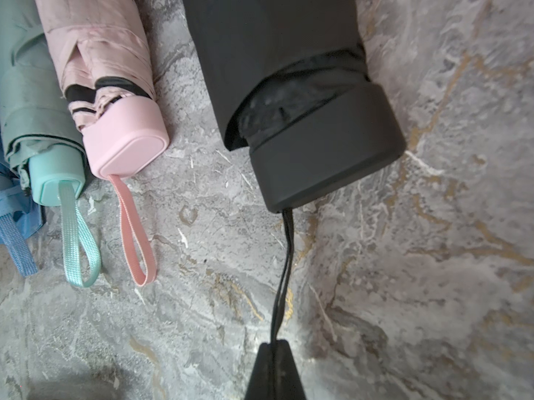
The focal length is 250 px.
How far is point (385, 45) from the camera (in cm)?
10.0
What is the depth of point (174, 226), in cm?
15.3
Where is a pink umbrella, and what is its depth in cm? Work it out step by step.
Position in the image: (97, 46)
Endpoints: (83, 144), (163, 121)
Size in the image = sqrt((163 - 83)**2 + (144 - 121)**2) = 83 px
Real size ~ 5.0 cm
Distance from the camera = focal length * real size / size in the image = 250 * 5.0 / 83 = 15.1 cm
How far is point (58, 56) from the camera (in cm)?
14.2
